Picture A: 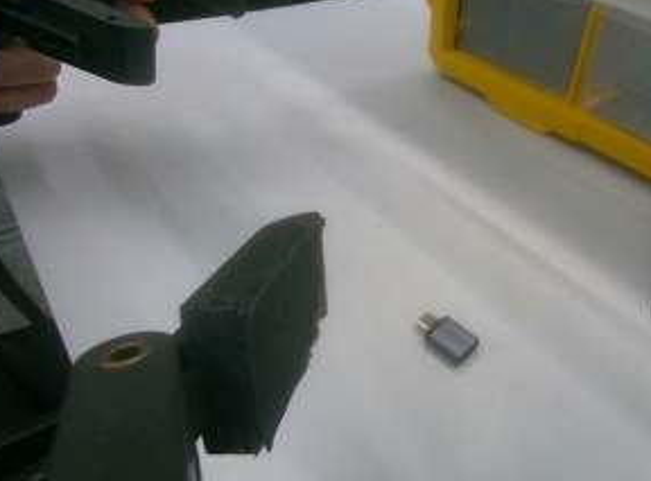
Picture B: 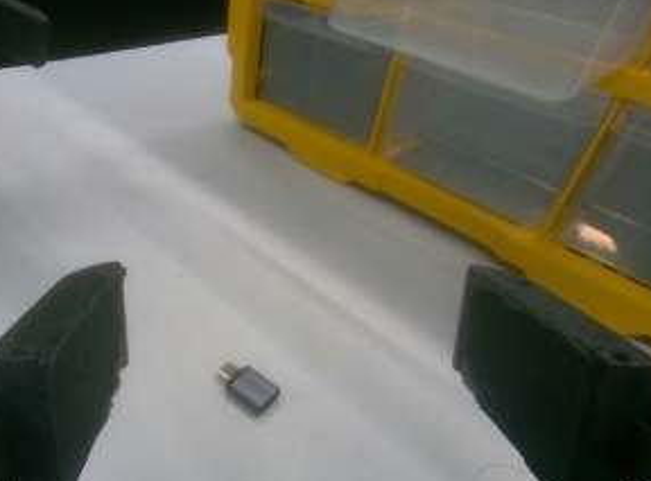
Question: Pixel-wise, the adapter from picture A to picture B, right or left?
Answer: left

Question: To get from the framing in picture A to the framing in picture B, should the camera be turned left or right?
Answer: right

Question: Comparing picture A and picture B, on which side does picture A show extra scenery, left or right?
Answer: left

